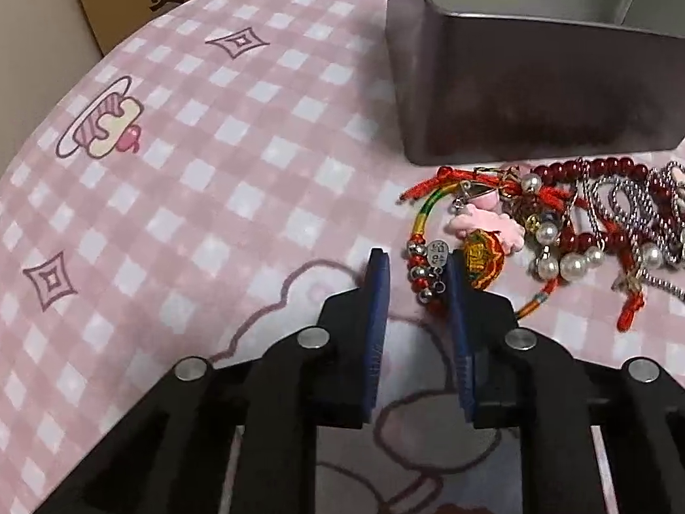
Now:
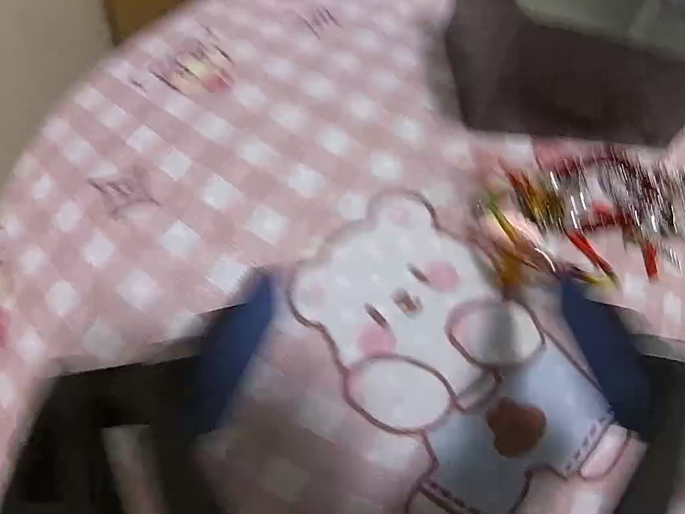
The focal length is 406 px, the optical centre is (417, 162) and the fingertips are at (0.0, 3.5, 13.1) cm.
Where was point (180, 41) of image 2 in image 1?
[100, 95]
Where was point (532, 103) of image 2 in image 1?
[490, 116]
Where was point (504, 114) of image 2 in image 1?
[450, 137]
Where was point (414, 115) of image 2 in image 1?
[341, 152]
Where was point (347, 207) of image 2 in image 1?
[262, 287]
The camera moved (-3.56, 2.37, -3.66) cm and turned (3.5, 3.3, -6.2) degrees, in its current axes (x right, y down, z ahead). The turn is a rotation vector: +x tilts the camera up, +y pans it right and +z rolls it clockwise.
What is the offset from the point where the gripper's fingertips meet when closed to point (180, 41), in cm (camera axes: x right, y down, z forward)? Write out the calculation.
In image 1: (100, 95)
Lens distortion: too large to triangulate
Depth by eye ≈ 18.5 cm
Right of the camera ≈ -12.8 cm
Down from the camera ≈ -6.5 cm
From the fingertips = (right, down, depth) - fingertips = (-12.8, -6.5, 18.5) - (0.0, 3.5, 13.1) = (-12.8, -10.0, 5.4) cm
If I closed now, would that point be between the fingertips? no
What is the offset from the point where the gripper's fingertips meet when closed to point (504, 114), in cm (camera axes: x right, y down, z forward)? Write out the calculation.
In image 1: (450, 137)
Lens distortion: small
With the camera's turn undone = (450, 137) rotated by (-3.5, -3.3, 6.2) degrees = (428, 164)
Disparity in x = 428 - 504 = -76 px
Pixels from centre = 428 - 417 = 11 px
Depth = (focal length * move right - pixels from centre * move ahead) / disparity = (406 * (-3.56) - 11 * (-3.66)) / (-76) = (-1445.36 - (-40.26)) / (-76) = -1405.1 / (-76) = 18.5 cm
Right of the camera = (x - centre x) * depth / focal length = (504 - 417) * 18.5 / 406 = 4.0 cm
Down from the camera = (y - centre y) * depth / focal length = (114 - 162) * 18.5 / 406 = -2.2 cm
From the fingertips = (right, down, depth) - fingertips = (4.0, -2.2, 18.5) - (0.0, 3.5, 13.1) = (4.0, -5.7, 5.4) cm
If I closed now, would that point be between the fingertips? no
